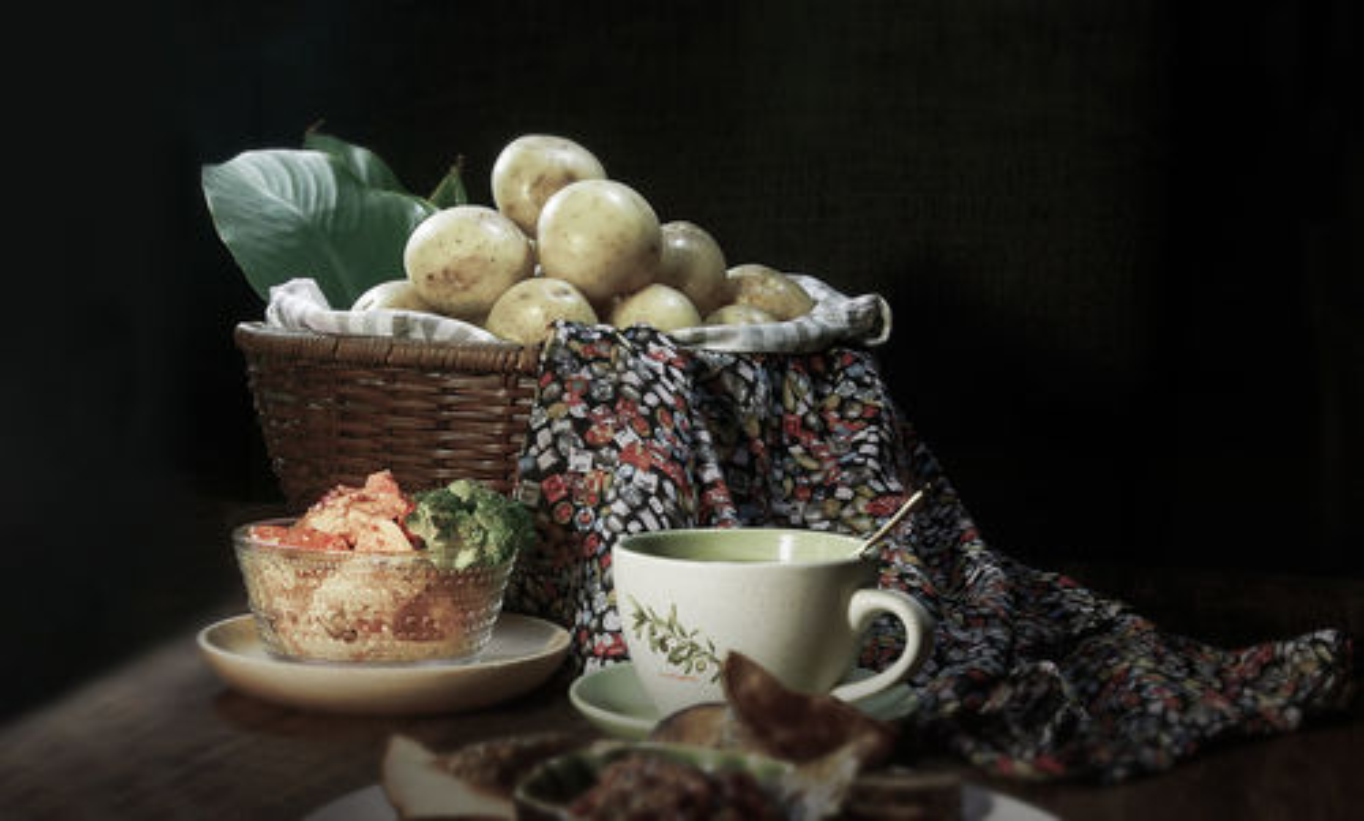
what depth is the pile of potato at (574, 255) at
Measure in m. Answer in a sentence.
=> As far as I can tell, the pile of potato at (574, 255) is 1.28 m from the camera.
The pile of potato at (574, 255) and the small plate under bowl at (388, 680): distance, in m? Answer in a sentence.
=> The distance of the pile of potato at (574, 255) from the small plate under bowl at (388, 680) is about 0.37 m.
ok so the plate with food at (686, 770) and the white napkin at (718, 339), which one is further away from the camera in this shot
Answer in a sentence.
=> Between the plate with food at (686, 770) and the white napkin at (718, 339), the one lying at greater depth is the white napkin.
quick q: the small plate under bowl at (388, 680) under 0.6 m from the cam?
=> no
